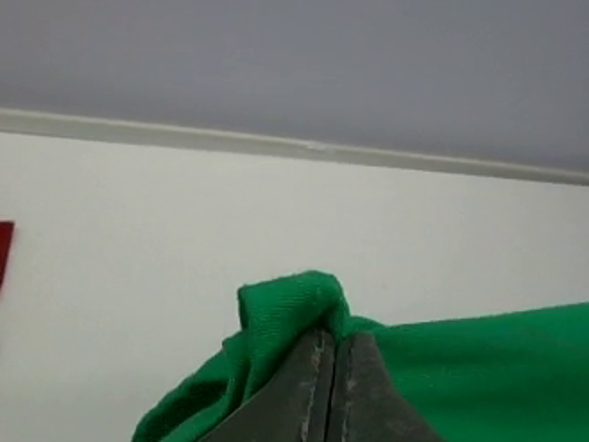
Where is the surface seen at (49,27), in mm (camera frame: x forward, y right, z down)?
(763, -250, -198)

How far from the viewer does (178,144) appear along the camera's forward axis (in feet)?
2.89

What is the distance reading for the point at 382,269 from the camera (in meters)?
0.84

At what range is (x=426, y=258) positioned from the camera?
2.876 feet

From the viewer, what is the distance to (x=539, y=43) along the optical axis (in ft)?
2.83

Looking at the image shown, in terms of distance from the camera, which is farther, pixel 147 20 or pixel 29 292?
pixel 147 20

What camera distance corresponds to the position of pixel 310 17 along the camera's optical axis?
79.3cm

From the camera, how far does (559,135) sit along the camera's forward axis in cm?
101.3

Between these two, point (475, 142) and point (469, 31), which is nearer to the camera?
point (469, 31)

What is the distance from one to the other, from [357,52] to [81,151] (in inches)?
13.26

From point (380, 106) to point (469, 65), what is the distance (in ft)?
0.41

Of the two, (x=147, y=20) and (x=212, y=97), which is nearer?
(x=147, y=20)

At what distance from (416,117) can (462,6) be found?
180mm

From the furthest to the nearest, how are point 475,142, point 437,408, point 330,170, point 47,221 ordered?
point 475,142
point 330,170
point 47,221
point 437,408

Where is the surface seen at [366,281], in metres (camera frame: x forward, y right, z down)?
(0.826, 0.086, 0.073)

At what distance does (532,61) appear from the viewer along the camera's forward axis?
888 mm

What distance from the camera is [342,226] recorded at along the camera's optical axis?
86.9 cm

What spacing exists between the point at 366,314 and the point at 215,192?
0.23m

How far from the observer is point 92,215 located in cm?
77.6

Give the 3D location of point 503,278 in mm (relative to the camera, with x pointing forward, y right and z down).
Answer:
(896, 276, 75)

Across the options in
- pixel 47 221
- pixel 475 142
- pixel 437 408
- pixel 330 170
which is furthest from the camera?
pixel 475 142

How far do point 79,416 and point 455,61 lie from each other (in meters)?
0.59

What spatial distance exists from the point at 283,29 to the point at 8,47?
0.29 m
